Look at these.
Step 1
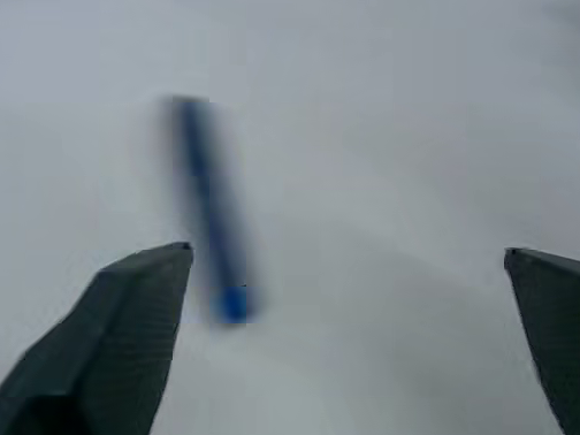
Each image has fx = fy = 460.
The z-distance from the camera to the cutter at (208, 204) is 175 mm.
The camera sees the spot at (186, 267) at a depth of 102 mm.
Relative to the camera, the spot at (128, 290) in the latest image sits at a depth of 72 mm.
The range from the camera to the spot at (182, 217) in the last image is 171 mm.
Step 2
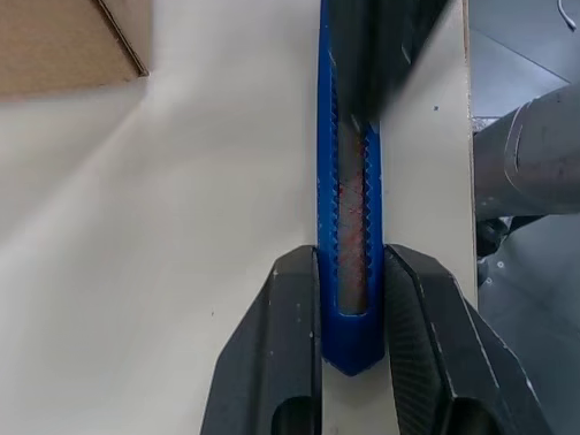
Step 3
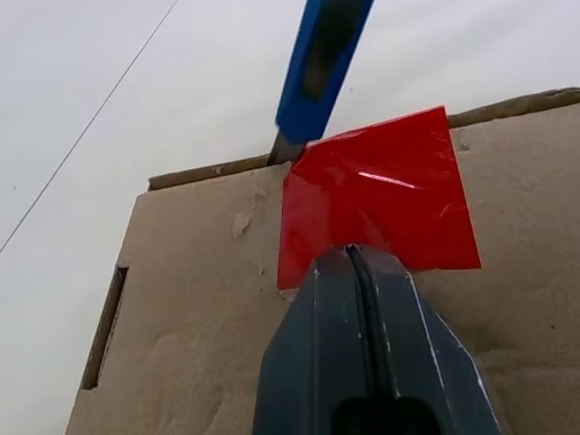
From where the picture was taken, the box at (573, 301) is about 85 mm away.
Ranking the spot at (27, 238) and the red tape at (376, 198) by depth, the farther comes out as the spot at (27, 238).
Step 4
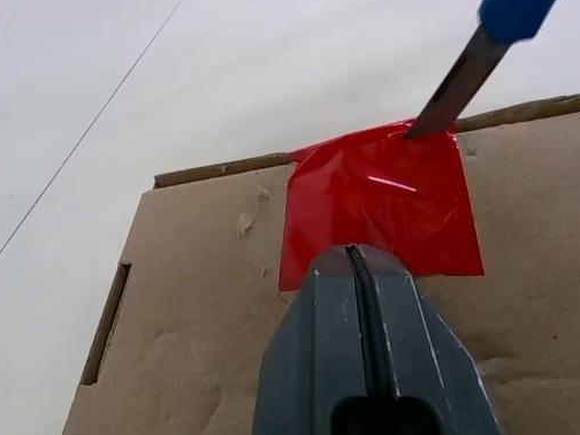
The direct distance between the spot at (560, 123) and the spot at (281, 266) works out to 81 mm.
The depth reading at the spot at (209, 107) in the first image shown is 206 mm.
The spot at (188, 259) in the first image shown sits 103 mm from the camera.
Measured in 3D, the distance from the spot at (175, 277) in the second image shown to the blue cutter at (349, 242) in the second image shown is 46 mm.
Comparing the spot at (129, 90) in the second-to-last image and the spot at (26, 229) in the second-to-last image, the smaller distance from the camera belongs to the spot at (26, 229) in the second-to-last image.
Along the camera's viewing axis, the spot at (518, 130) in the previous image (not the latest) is 114 mm out.
